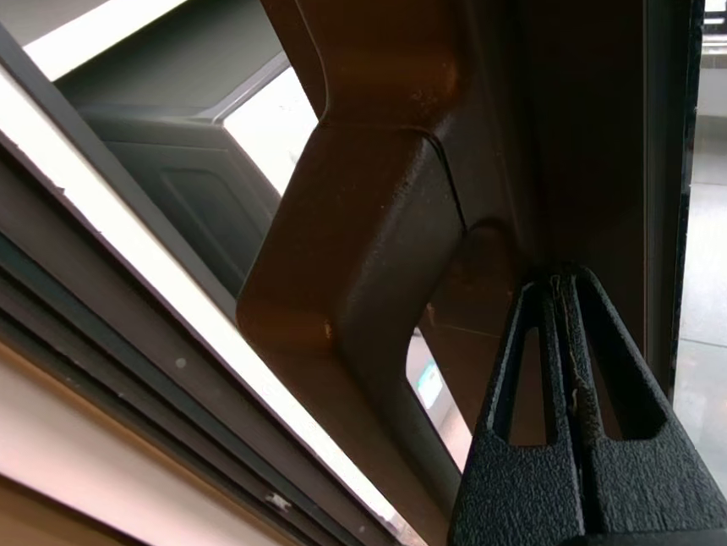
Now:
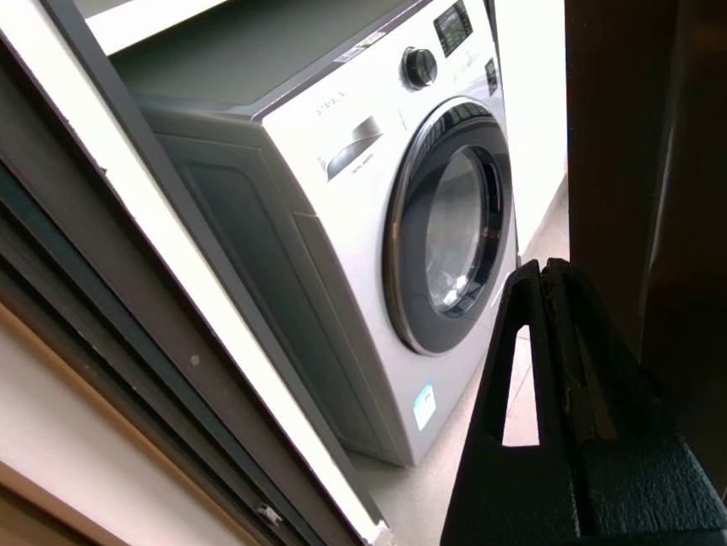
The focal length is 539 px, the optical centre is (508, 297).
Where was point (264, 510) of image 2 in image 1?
[271, 498]
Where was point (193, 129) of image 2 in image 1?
[163, 128]
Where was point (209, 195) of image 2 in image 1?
[189, 194]
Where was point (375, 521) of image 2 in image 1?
[388, 499]
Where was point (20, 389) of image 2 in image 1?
[14, 404]
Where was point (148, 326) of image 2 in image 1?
[134, 332]
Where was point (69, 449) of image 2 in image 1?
[71, 458]
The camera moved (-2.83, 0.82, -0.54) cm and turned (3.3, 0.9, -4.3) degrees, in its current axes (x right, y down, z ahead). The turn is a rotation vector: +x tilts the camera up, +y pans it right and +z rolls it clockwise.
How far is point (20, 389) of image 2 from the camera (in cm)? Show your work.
Match in image 1: (14, 404)
Lens distortion: too large to triangulate
Estimated depth ≈ 48.5 cm
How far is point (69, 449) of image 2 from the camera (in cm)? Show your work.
Match in image 1: (71, 458)
Lens distortion: small
With the camera's turn undone = (71, 458) rotated by (-3.3, -0.9, 4.3) degrees = (36, 460)
Disparity in x = 36 - 69 = -33 px
Pixels from centre = 36 - 508 = -472 px
Depth = (focal length · move right - pixels from centre · move ahead) / disparity = (539 · (-2.83) - (-472) · (-0.54)) / (-33) = (-1525.37 - 254.88) / (-33) = -1780.25 / (-33) = 53.9 cm
